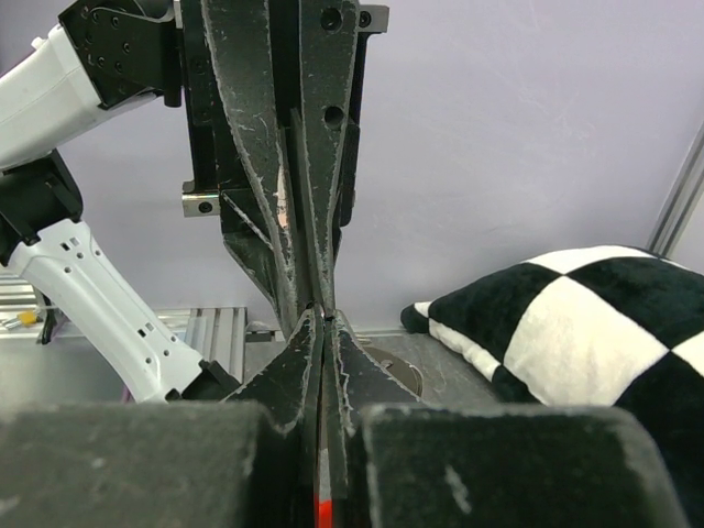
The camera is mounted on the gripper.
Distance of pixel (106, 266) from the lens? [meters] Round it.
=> Depth: 0.44 m.
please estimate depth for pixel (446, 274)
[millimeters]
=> Its depth is about 830 mm.
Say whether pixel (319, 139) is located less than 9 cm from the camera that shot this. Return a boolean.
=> False
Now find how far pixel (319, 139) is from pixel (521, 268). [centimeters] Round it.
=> Estimated: 57 cm.
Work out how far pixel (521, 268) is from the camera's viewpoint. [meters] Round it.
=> 0.67 m or so.
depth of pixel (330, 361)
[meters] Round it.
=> Depth: 0.10 m.
